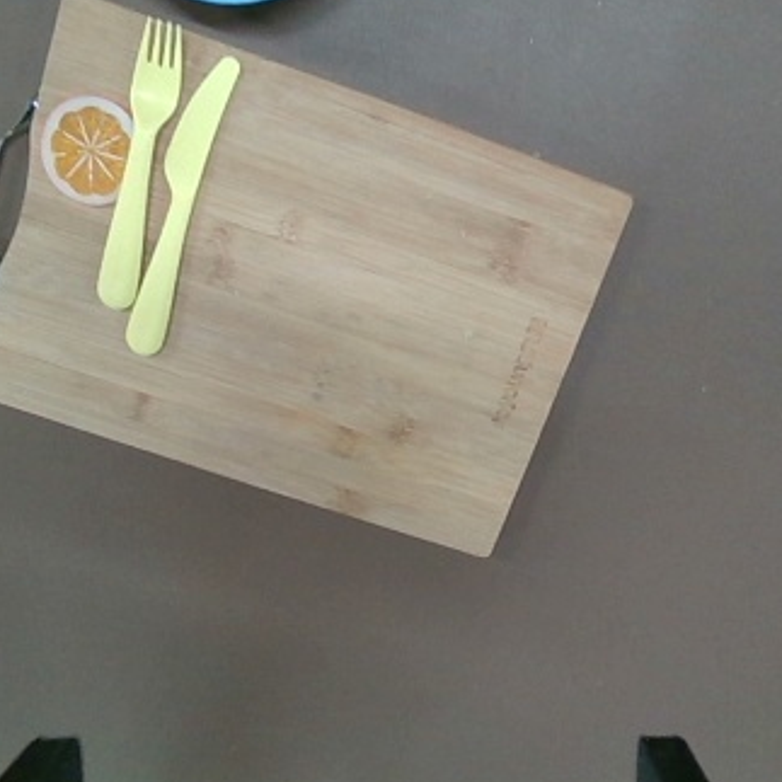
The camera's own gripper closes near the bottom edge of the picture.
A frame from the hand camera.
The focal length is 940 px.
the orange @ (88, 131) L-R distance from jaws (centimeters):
left by 17.1
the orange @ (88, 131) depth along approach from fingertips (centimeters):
36.0
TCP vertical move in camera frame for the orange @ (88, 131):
up
